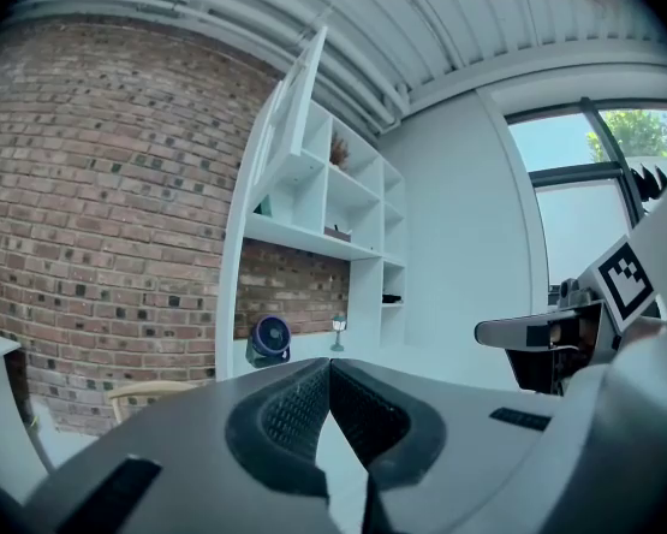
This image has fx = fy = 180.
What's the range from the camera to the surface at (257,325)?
61.3 cm
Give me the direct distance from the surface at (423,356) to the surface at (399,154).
162.6 cm
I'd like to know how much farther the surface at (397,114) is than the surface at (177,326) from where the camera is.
76.7 cm
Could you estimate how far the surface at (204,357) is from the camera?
59.3 cm
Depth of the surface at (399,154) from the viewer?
142.9 cm
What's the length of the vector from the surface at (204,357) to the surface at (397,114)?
216.5 cm
